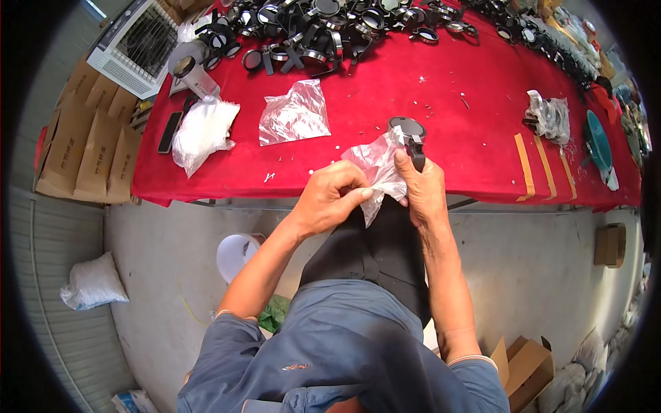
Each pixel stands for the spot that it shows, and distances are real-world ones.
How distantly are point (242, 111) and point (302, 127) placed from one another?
0.612 feet

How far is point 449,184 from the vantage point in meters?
0.41

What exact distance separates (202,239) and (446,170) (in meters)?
1.60

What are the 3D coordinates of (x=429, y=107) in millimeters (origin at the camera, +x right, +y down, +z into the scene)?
(230, -234, 433)

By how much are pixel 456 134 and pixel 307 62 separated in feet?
1.35

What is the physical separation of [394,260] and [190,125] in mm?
654

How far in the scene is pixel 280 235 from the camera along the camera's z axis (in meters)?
0.33

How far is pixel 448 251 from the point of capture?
0.29 metres

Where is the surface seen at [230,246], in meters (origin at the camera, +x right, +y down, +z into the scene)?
(-0.499, 0.199, 0.937)

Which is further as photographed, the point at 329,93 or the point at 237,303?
the point at 329,93

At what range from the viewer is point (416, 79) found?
449 millimetres

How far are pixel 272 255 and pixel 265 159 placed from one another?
0.23 m

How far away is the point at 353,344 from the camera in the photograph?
0.27 m

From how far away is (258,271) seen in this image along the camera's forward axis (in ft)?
1.06

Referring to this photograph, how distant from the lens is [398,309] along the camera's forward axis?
0.41 metres

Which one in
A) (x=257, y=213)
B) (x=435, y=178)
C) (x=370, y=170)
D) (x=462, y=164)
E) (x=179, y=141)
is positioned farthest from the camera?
(x=257, y=213)

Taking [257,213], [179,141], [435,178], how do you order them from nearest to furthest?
[435,178]
[179,141]
[257,213]

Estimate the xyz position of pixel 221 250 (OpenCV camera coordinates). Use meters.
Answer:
(-0.565, 0.229, 0.946)

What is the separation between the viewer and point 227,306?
327 mm

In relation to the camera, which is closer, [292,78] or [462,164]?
[462,164]

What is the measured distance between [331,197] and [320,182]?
26mm

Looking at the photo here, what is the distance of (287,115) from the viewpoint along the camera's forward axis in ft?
1.48

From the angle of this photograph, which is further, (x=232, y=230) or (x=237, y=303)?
(x=232, y=230)
